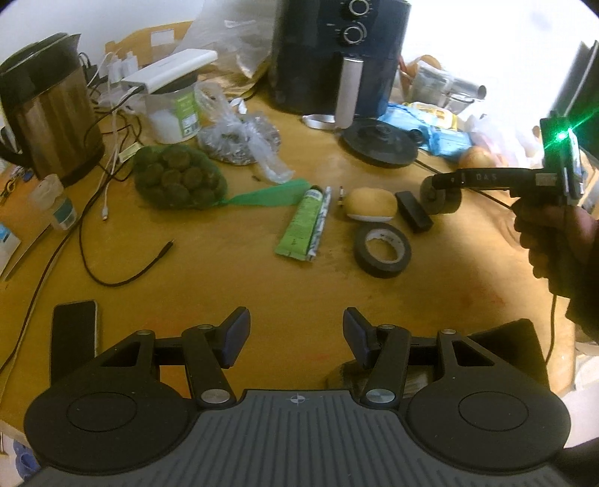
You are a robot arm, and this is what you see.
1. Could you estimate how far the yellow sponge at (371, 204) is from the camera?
27.6 centimeters
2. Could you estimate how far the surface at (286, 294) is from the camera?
24.8 centimeters
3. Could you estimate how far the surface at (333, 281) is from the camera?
25.9 centimeters
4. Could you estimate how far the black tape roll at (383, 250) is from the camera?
27.6 centimeters
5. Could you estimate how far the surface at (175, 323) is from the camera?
21.7 centimeters
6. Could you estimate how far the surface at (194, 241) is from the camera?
26.5 centimeters
